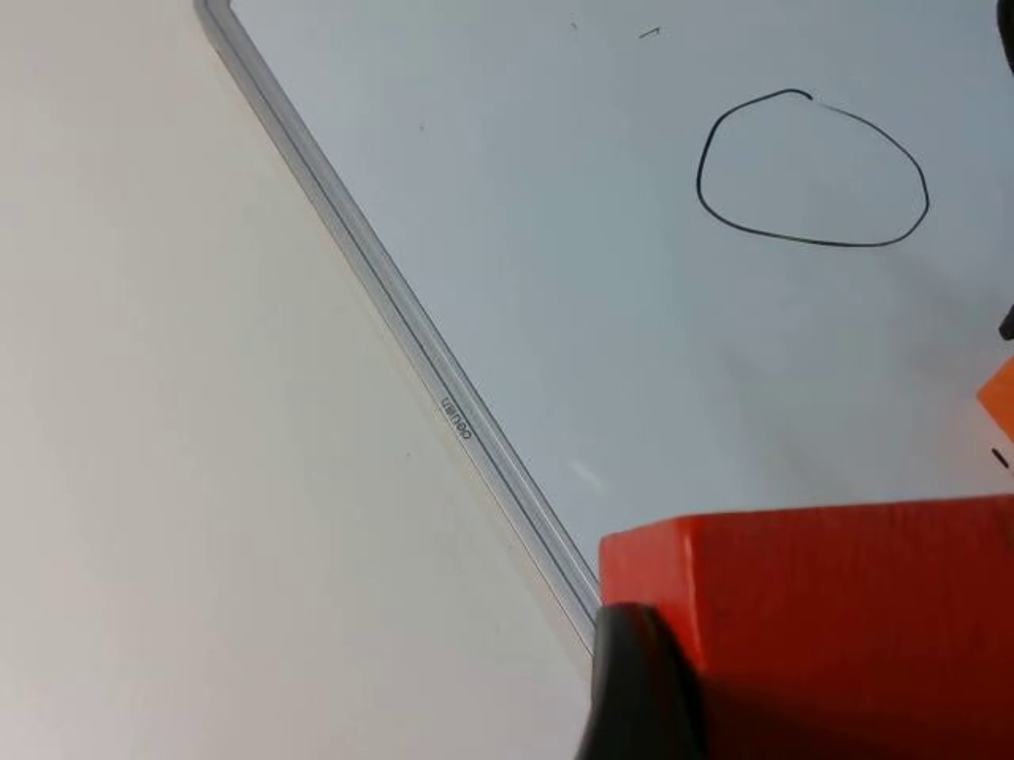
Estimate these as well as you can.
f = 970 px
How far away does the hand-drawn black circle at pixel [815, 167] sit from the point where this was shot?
~47.1 cm
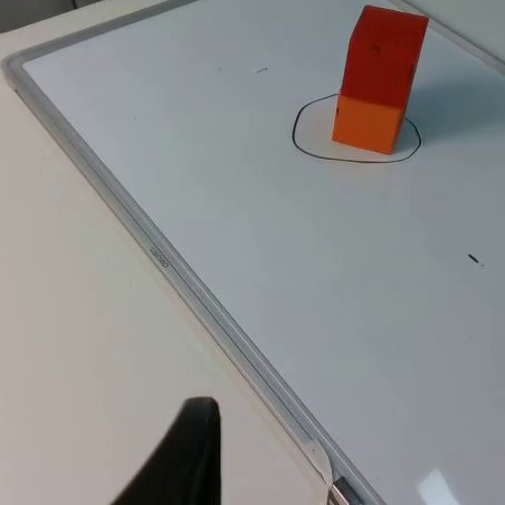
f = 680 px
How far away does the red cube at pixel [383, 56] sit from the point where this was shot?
~50.0 cm
